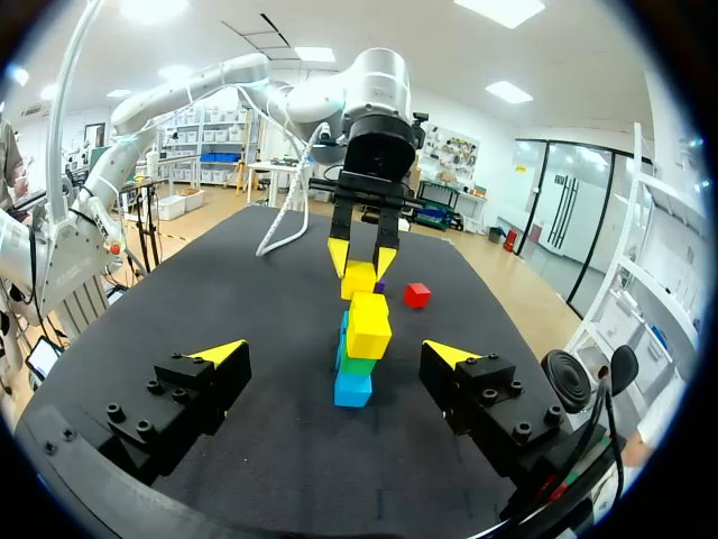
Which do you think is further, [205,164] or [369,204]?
[205,164]

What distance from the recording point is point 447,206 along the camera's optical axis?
4.069 metres

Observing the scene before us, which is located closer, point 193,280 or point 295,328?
point 295,328

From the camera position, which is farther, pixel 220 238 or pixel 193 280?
pixel 220 238

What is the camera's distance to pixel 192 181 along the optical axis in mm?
3502

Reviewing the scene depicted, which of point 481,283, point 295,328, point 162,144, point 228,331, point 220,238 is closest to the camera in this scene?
point 228,331

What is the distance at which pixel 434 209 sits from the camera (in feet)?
12.930

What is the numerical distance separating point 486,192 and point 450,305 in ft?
15.900

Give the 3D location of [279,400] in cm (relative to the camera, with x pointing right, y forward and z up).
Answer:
(-6.2, 19.4, -13.2)

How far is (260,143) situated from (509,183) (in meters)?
5.110

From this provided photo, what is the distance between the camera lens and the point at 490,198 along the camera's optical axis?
4145 millimetres

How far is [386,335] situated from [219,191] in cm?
451.6

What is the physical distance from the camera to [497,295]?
209.0 cm

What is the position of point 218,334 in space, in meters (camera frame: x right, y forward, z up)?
(-0.152, 0.248, -0.087)

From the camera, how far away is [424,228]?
379.8cm

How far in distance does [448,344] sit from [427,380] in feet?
0.818

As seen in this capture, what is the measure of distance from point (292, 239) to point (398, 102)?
0.361m

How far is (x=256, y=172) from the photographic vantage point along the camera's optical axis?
383.1 centimetres

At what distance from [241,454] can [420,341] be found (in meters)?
0.259

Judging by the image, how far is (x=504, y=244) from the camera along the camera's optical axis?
3.809 m

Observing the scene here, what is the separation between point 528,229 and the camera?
342.2 centimetres

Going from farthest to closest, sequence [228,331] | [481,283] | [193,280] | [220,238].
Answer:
[481,283] > [220,238] > [193,280] > [228,331]

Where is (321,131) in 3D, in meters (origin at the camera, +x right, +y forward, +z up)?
(-0.030, 0.278, 0.171)
